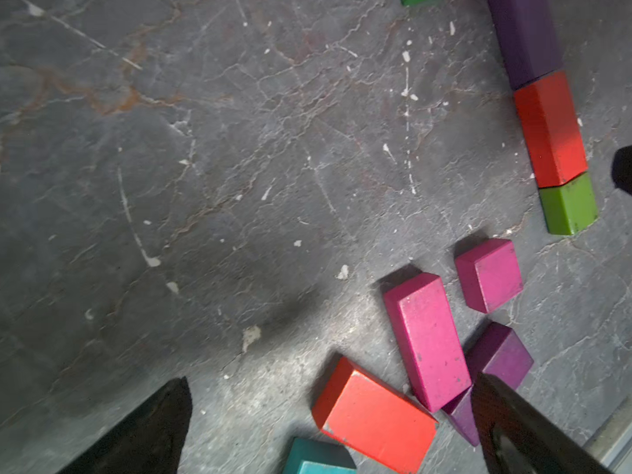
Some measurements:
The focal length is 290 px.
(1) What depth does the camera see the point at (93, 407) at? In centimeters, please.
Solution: It's 12.1 centimeters away.
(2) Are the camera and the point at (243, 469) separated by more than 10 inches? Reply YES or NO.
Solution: NO
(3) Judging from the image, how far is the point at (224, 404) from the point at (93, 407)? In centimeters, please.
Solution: Around 4.9 centimeters.
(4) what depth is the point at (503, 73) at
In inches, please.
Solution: 6.9 inches, roughly.
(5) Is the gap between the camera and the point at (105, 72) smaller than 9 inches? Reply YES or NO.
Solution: YES
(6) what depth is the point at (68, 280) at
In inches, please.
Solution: 4.6 inches from the camera.
